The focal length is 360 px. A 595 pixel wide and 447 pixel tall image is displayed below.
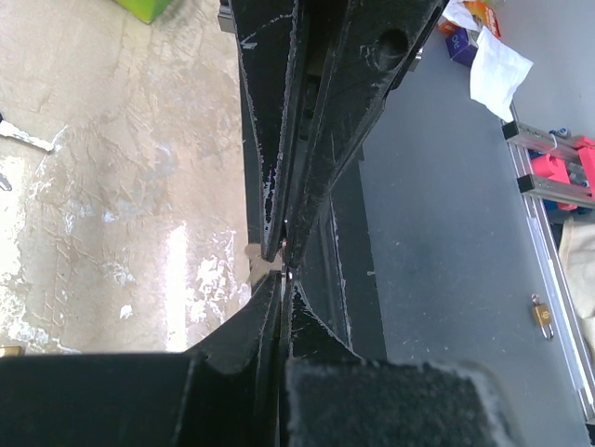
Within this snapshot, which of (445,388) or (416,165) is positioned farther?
(416,165)

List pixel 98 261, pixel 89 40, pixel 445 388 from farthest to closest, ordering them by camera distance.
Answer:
pixel 89 40 → pixel 98 261 → pixel 445 388

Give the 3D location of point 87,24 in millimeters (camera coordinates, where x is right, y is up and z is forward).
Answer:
(-199, 185, 330)

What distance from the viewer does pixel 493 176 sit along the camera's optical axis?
644 millimetres

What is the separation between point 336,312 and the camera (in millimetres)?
378

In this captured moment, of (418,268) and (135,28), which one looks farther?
(418,268)

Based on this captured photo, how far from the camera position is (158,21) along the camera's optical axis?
1.222ft

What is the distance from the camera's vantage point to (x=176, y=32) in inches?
14.97

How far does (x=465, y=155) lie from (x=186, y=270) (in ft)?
1.652

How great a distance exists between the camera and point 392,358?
40.0 centimetres

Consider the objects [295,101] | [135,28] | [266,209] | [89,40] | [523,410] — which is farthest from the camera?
[523,410]

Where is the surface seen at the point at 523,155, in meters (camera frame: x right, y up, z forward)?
(0.452, 0.144, 0.737)

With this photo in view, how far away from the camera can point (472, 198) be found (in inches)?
23.07

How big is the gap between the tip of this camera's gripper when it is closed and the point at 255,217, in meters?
0.227

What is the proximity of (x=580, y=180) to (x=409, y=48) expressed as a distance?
976 millimetres

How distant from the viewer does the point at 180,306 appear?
11.96 inches

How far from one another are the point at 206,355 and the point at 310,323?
0.101 ft

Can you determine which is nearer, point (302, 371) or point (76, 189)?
point (302, 371)

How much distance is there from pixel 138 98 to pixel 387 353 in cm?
36.3

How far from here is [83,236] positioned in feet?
0.918

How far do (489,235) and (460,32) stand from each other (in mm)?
387

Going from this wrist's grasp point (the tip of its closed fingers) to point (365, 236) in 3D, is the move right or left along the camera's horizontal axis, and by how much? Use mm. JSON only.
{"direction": "right", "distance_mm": 82}

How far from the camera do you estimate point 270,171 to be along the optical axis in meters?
0.111

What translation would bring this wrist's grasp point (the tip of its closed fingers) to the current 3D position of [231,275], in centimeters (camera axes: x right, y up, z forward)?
(-5.9, -2.1, 18.8)

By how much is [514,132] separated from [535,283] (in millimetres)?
295

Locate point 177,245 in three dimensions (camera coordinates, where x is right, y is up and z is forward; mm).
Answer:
(-111, -17, 317)

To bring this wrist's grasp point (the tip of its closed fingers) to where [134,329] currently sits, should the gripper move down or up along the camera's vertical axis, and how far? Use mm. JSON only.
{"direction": "down", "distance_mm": 55}
